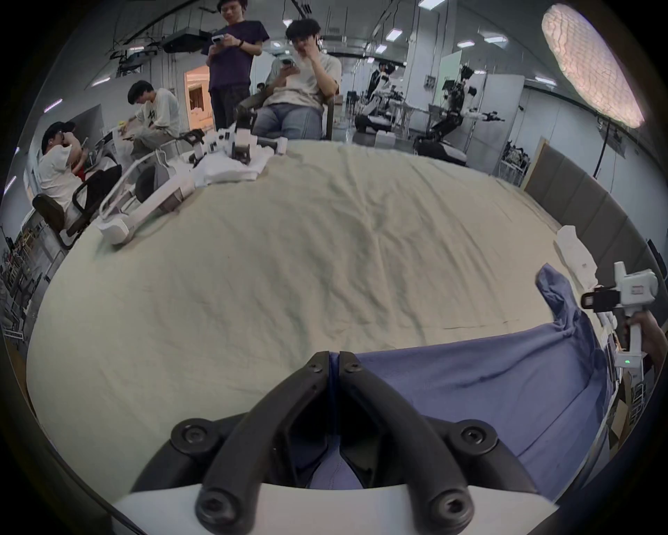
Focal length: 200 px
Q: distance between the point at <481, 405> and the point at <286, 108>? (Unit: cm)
Approximately 138.6 centimeters
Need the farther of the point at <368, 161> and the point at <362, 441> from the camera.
The point at <368, 161>
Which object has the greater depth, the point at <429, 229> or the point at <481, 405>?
The point at <429, 229>
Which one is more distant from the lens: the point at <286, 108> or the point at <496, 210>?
The point at <286, 108>
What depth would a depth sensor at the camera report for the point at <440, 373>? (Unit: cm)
Approximately 15.6 centimeters
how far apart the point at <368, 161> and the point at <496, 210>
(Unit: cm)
Approximately 44.2 centimeters
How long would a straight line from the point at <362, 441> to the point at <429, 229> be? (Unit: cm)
Approximately 35.1 centimeters
